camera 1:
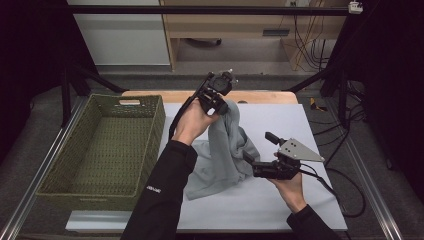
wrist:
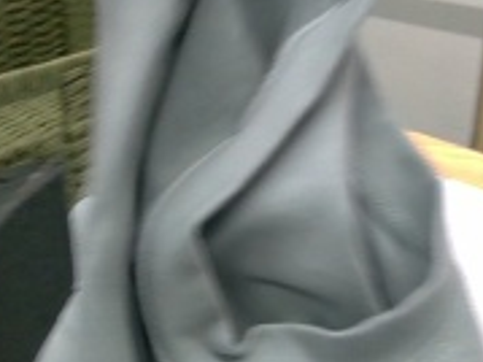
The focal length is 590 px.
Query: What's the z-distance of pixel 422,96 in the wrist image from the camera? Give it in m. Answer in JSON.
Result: {"value_m": 1.56}
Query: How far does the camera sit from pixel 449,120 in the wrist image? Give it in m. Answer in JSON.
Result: {"value_m": 1.54}
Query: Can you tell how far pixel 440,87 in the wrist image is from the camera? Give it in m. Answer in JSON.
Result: {"value_m": 1.52}
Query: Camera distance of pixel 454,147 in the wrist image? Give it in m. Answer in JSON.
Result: {"value_m": 0.55}
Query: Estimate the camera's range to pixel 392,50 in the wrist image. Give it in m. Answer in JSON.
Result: {"value_m": 1.56}
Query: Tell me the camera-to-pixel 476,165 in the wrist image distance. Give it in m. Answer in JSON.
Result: {"value_m": 0.52}
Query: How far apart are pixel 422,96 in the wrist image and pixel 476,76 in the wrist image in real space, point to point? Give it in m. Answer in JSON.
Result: {"value_m": 0.16}
